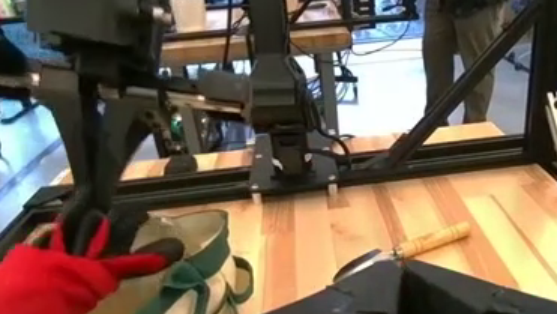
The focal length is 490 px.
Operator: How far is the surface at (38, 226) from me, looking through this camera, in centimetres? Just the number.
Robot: 72.1
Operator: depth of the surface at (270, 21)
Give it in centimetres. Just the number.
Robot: 57.6
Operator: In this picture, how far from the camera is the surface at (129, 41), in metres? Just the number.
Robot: 0.294
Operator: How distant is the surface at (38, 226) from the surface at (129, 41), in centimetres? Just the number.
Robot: 51.9
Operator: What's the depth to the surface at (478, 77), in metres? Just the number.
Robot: 0.629
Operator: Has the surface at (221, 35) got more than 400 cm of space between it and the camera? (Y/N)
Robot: N
